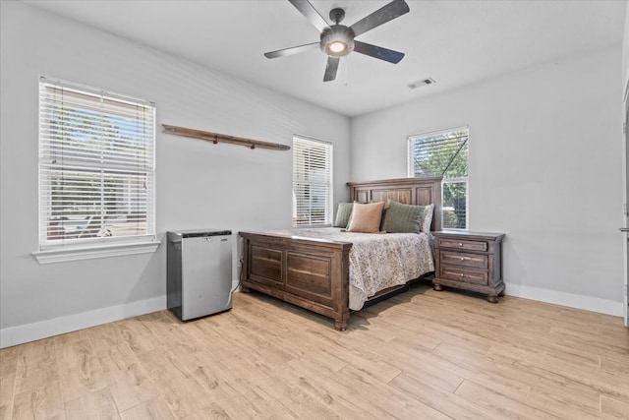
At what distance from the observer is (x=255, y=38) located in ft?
9.25

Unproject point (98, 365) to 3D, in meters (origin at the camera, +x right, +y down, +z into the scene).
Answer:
(-1.48, 1.06, 2.02)

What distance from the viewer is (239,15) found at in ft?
8.13

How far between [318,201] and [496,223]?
2510mm

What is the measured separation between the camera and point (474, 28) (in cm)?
264

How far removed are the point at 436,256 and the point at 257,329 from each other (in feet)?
7.90

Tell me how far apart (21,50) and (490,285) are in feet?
16.1

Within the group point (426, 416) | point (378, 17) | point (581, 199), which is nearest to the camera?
point (426, 416)

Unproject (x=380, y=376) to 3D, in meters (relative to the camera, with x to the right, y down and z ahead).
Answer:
(0.42, 1.06, 1.88)

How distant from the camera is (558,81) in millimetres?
3248

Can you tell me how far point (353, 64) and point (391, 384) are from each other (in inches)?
122

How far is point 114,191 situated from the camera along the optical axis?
284 centimetres

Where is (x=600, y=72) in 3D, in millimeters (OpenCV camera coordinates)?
(2930, -1407, 3025)

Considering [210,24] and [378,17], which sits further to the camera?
[210,24]

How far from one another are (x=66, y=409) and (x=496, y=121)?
15.4 feet

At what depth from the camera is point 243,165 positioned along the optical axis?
380 centimetres

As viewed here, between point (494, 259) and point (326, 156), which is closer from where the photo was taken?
point (494, 259)

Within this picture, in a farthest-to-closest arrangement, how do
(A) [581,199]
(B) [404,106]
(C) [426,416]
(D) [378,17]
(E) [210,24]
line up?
(B) [404,106]
(A) [581,199]
(E) [210,24]
(D) [378,17]
(C) [426,416]

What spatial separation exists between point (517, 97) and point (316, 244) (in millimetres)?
2992

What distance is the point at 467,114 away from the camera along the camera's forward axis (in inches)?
155

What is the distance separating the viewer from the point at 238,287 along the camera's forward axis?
3770 mm

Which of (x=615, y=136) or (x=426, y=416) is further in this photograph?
(x=615, y=136)

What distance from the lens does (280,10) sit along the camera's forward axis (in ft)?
7.88
